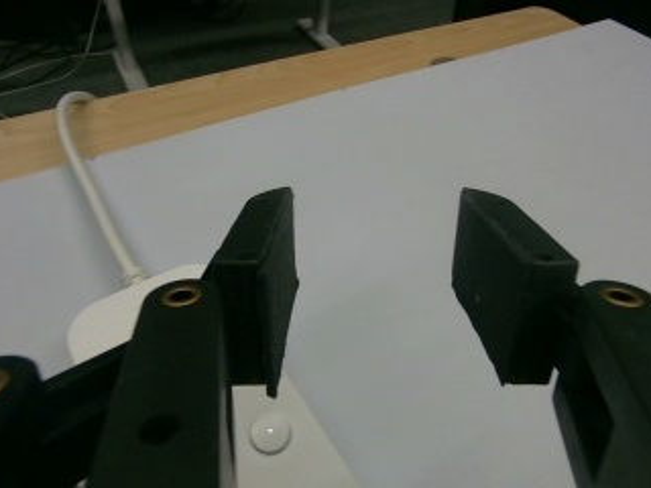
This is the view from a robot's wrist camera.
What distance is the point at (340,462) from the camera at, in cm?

It's 16.0 centimeters away.

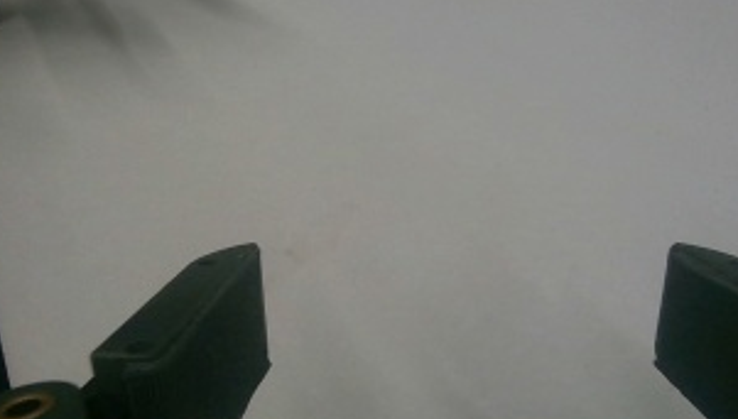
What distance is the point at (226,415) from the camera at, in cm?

It's 7.8 centimeters away.

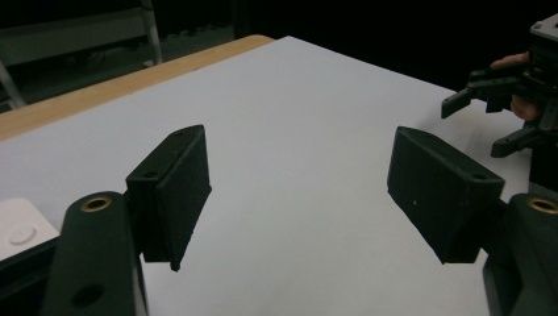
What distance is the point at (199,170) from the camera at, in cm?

It's 9.9 centimeters away.

